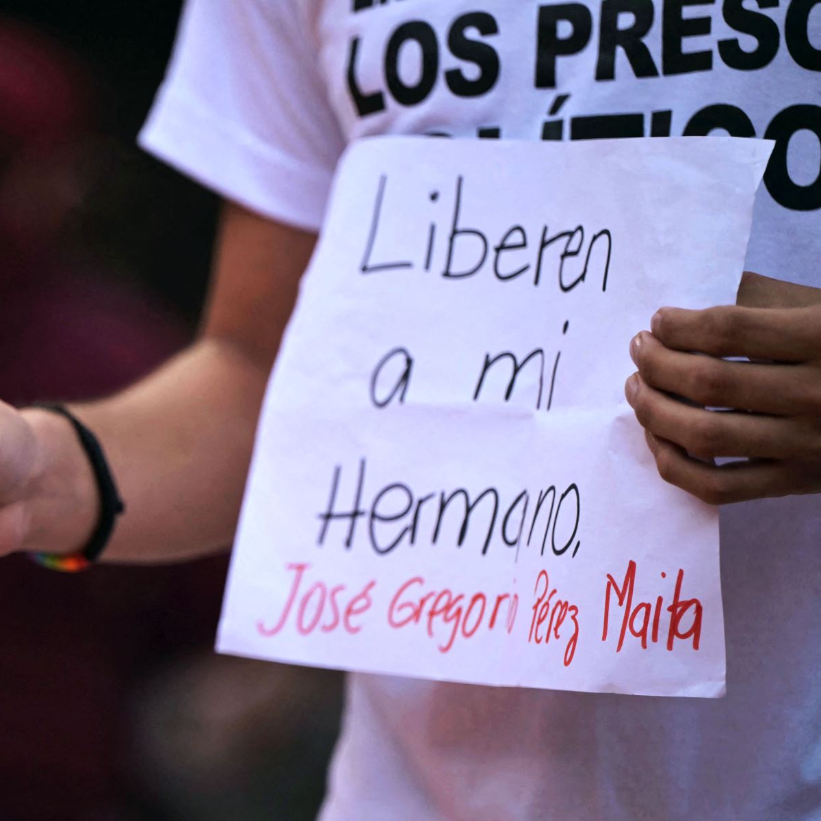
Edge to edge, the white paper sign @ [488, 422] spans 23.4 centimeters.
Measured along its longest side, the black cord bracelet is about 7.3 centimeters.
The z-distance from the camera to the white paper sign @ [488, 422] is 85.3 centimeters.
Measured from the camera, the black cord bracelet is 92.9 centimeters away.
